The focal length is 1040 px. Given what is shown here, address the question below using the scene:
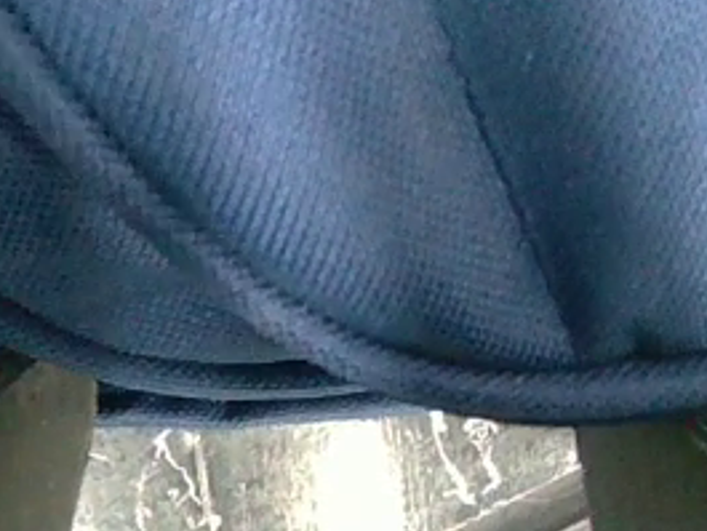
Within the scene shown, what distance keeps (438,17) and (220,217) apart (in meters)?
0.025

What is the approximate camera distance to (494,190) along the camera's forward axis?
0.096m

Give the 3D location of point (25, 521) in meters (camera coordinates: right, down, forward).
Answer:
(-0.036, 0.028, 0.116)

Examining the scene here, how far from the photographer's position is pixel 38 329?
11.6 centimetres

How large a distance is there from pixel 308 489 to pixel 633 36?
0.195 meters

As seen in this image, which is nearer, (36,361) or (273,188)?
(273,188)

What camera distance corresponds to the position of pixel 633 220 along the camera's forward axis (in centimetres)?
9.3

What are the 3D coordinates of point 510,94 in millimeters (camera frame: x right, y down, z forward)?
(14, -15, 90)

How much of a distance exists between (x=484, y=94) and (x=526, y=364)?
28 millimetres

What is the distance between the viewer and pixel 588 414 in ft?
0.343

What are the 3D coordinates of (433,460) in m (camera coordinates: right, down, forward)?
(0.021, 0.052, 0.282)

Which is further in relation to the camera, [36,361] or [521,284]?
[36,361]

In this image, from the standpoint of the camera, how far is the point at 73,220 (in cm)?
10.1

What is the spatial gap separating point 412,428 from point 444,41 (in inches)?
7.65

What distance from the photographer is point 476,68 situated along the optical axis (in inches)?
3.54

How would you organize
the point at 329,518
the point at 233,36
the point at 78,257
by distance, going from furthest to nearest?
1. the point at 329,518
2. the point at 78,257
3. the point at 233,36

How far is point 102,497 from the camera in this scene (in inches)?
9.06

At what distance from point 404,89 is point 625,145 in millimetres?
20

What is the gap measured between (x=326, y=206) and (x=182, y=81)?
1.8 centimetres

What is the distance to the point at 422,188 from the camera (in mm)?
95

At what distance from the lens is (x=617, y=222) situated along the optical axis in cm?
9.4

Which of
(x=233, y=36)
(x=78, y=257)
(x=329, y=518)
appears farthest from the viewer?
(x=329, y=518)
